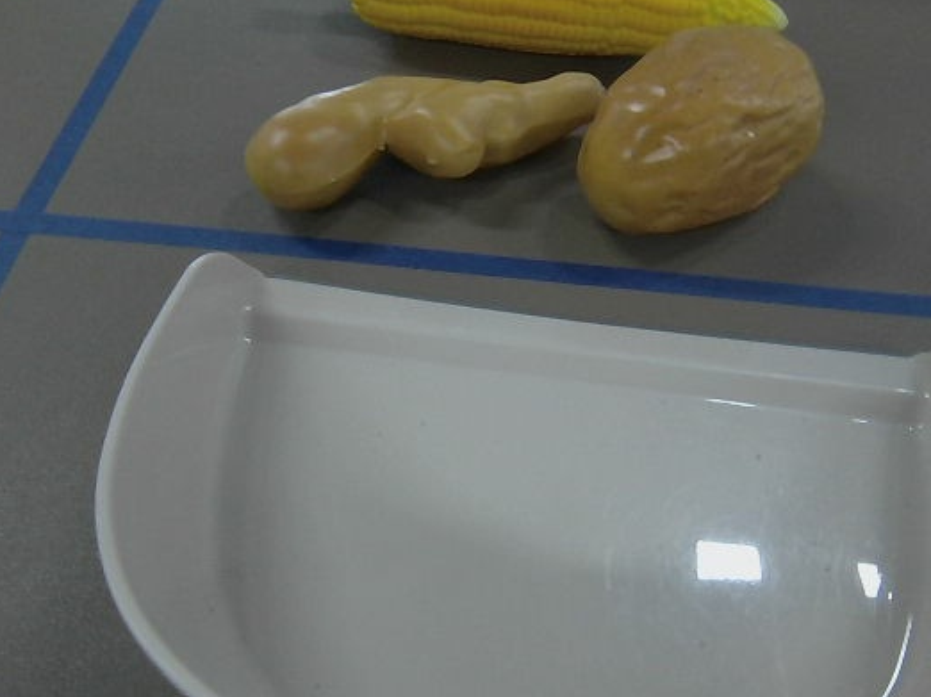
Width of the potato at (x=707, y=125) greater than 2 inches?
Yes.
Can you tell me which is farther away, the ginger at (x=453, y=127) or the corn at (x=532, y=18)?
corn
